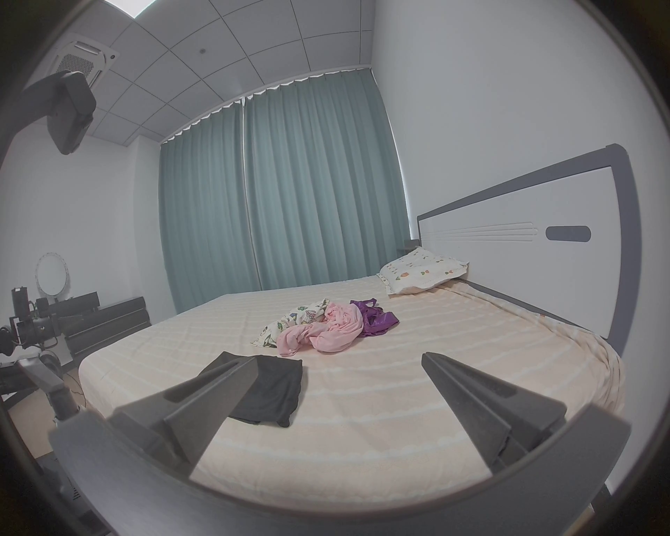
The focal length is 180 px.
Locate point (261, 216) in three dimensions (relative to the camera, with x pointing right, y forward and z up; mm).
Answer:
(-808, 1894, 574)

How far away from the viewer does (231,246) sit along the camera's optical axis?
1977 millimetres

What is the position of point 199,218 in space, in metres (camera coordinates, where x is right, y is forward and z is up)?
(-1.757, 1.973, 0.649)

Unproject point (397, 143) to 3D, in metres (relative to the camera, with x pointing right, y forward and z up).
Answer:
(0.650, 1.586, 1.285)

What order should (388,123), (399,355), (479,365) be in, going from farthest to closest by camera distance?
(388,123)
(399,355)
(479,365)

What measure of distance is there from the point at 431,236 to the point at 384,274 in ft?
1.48

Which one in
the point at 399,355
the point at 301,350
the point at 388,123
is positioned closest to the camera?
the point at 399,355

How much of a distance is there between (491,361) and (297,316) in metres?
0.60

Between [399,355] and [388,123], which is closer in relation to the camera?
[399,355]

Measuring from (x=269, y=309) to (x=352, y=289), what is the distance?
0.55m

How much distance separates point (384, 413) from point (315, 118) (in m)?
2.45

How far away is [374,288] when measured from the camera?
1.15 m

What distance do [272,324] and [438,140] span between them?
4.362 ft

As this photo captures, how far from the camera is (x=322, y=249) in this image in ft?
6.22

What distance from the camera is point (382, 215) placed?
1819 millimetres

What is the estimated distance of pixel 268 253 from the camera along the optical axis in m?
1.95

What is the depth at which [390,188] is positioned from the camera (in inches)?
69.30

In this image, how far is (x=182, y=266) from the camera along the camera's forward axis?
6.871ft

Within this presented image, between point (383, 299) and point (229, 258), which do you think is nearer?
point (383, 299)

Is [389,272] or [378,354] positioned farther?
[389,272]

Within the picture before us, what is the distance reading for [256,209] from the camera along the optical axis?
1.90 m

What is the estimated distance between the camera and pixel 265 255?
1956 millimetres

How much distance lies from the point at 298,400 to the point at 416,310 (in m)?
0.56
